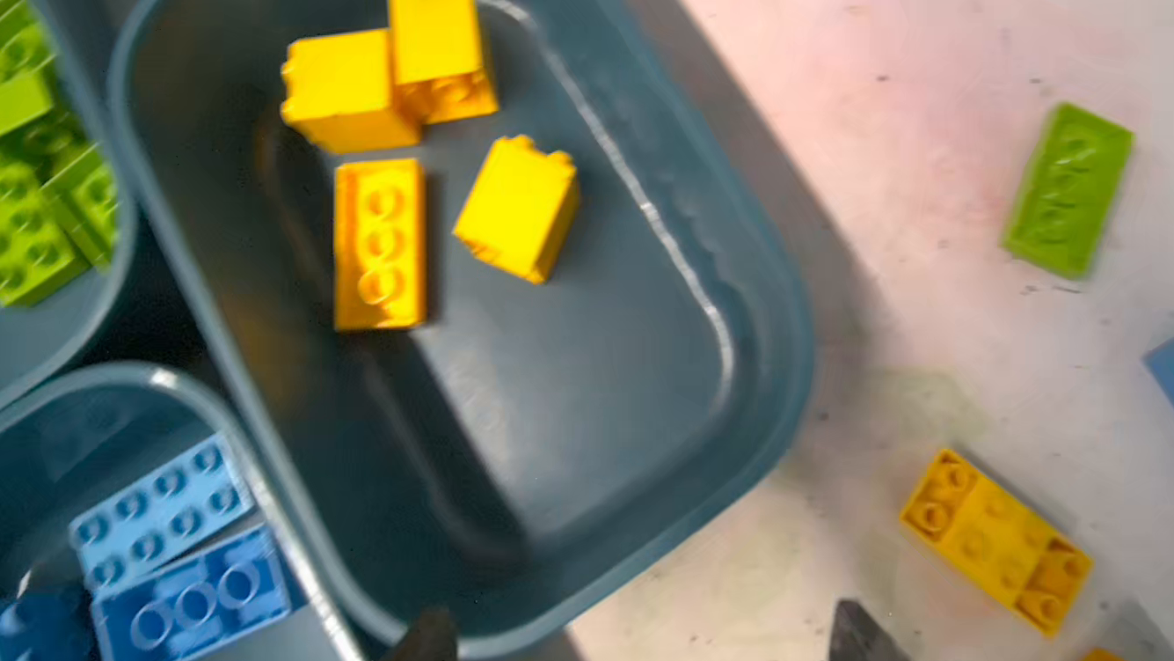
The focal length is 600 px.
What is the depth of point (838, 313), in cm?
25.2
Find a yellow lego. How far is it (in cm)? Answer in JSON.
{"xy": [983, 531], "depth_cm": 21.8}
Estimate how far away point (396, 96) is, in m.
0.237
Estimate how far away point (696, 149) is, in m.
0.197
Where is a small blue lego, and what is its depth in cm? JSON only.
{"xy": [192, 498], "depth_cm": 22.9}
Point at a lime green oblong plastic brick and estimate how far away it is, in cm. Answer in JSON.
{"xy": [1071, 179], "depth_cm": 25.1}
